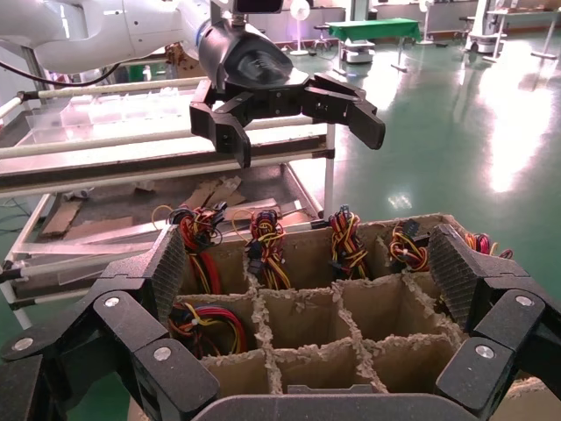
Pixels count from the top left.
(1) Which has the larger distance to the camera, the spot at pixel (76, 261) or the spot at pixel (300, 298)?
[a] the spot at pixel (300, 298)
[b] the spot at pixel (76, 261)
Solution: b
(2) Which has the larger distance to the camera, the spot at pixel (301, 352) or the spot at pixel (277, 282)?
[a] the spot at pixel (277, 282)
[b] the spot at pixel (301, 352)
Solution: a
(3) Which has the larger distance to the camera, the spot at pixel (145, 224) or the spot at pixel (373, 316)?
[a] the spot at pixel (145, 224)
[b] the spot at pixel (373, 316)
Solution: a
(4) Straight-line distance, the spot at pixel (76, 261) to the spot at pixel (277, 282)?
[a] 20 inches
[b] 5 inches
[c] 10 inches
[d] 40 inches
Solution: d
